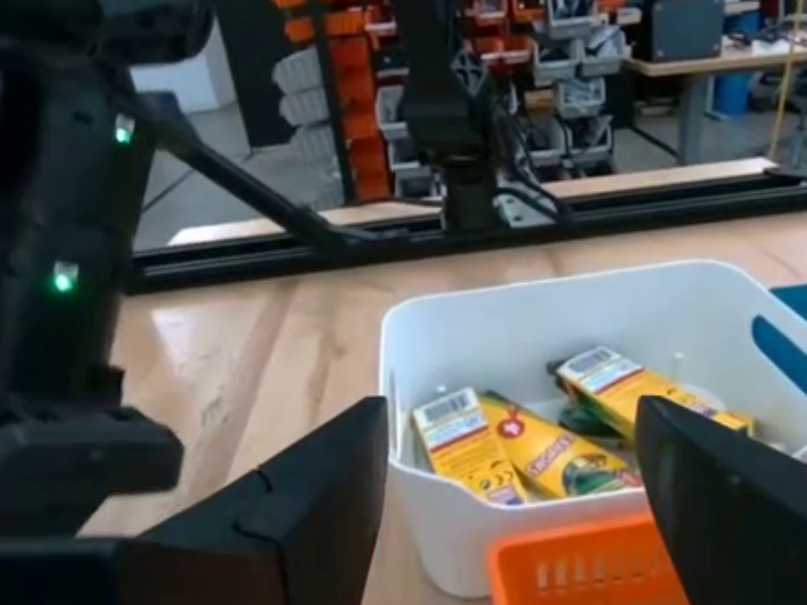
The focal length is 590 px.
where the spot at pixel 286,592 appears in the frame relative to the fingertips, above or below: below
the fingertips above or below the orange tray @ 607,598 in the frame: above
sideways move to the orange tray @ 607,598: right by 46mm
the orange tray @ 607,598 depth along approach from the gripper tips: 72mm
